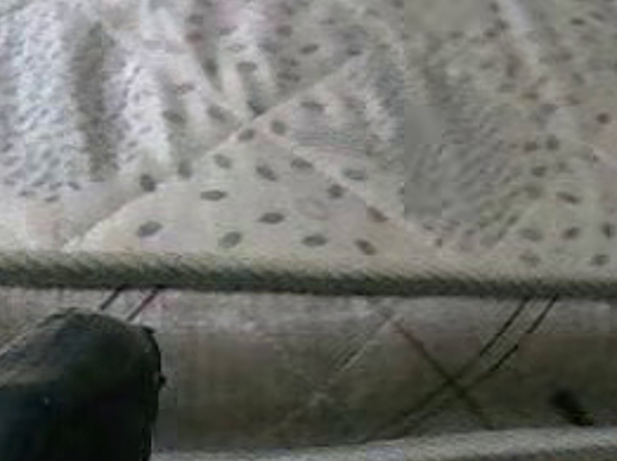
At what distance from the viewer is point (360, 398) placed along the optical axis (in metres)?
0.335

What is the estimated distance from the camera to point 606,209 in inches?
15.07

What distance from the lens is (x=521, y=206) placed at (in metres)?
0.373

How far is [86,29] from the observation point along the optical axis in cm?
38.7

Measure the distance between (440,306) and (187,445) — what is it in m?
0.099

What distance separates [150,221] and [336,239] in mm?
64

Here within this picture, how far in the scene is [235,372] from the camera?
320 millimetres

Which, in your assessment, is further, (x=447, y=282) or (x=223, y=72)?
(x=223, y=72)

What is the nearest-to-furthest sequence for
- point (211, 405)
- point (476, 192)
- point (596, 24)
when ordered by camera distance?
1. point (211, 405)
2. point (476, 192)
3. point (596, 24)

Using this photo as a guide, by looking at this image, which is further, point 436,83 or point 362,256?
point 436,83

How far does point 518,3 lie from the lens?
47.4 cm

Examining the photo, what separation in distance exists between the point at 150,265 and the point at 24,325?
0.042 metres

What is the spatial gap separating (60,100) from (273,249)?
9.6 cm

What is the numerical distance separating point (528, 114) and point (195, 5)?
5.84 inches

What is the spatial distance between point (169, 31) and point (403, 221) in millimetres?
126

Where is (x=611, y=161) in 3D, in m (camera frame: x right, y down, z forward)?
(0.130, -0.029, 0.403)

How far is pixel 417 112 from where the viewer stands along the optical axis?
397mm

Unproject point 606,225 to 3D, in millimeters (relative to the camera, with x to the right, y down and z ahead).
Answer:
(120, -2, 376)

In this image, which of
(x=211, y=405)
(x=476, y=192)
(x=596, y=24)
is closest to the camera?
(x=211, y=405)

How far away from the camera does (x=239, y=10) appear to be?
41.7 centimetres

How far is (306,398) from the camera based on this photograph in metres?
0.330

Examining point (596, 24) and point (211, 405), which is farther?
point (596, 24)

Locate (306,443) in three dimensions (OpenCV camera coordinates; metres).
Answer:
(0.000, 0.076, 0.340)
